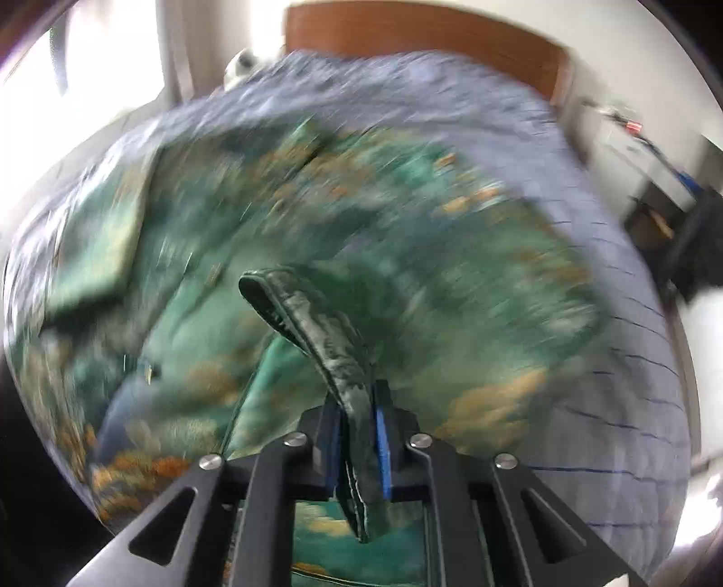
farthest of point <298, 218> and point <135, 324> = point <298, 218>
proximity winner point <338, 95> vs point <204, 401> = point <204, 401>
depth at point <476, 332> = 192 mm
range to point <546, 423> = 171 mm
point <366, 112> / point <204, 401> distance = 727 mm
